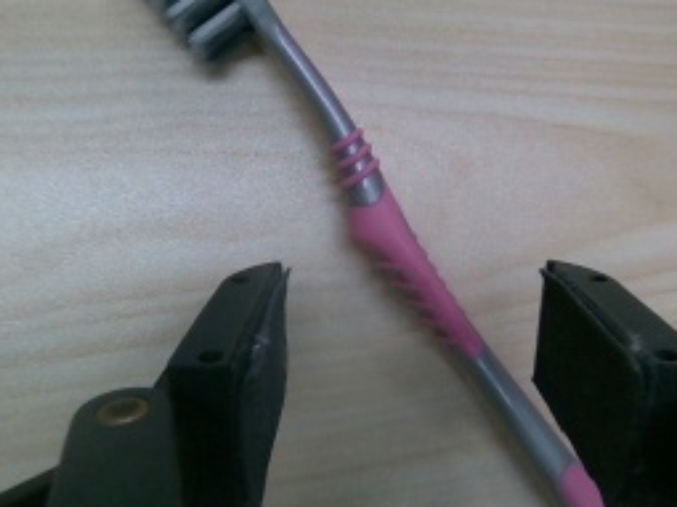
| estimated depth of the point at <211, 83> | 122 millimetres |
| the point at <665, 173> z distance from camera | 144 millimetres |
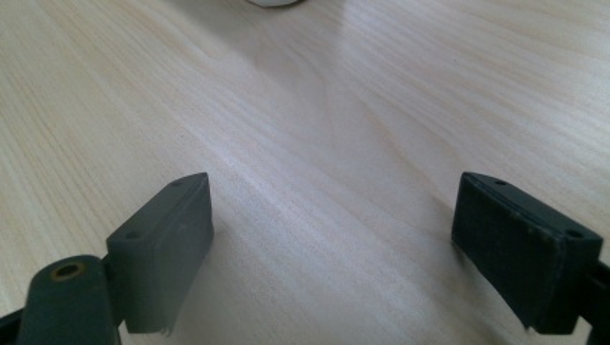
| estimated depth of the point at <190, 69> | 148 millimetres |
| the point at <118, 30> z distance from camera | 163 millimetres |
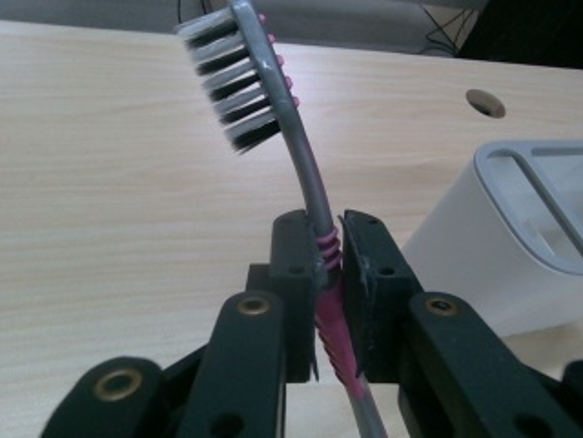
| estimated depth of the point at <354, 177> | 333 millimetres |
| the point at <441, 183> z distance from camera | 356 millimetres |
